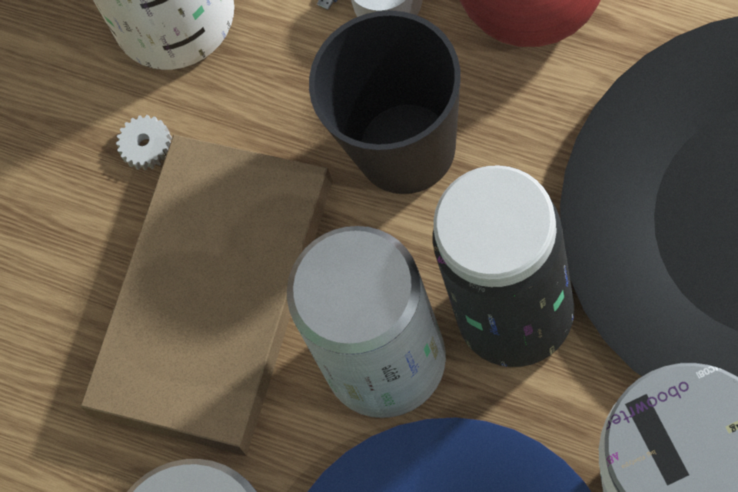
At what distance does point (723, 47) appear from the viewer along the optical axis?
1137 mm

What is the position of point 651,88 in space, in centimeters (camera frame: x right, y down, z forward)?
(15.5, -8.6, 113.5)

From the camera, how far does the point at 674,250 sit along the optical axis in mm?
1109

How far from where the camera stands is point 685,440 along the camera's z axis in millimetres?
958

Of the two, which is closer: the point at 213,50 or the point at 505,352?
the point at 505,352

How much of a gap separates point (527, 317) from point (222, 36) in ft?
0.91

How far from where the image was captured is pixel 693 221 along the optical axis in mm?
1113

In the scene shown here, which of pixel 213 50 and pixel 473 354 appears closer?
pixel 473 354

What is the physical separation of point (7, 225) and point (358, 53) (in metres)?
0.23

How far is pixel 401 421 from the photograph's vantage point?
1101 mm

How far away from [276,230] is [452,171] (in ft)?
0.34

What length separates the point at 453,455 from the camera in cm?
107.9

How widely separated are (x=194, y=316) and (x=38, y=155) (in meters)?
0.15

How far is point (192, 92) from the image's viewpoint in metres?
1.19

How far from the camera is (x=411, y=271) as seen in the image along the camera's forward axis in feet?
3.28

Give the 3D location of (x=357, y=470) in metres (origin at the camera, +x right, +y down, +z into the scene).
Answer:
(-0.006, 0.118, 1.081)
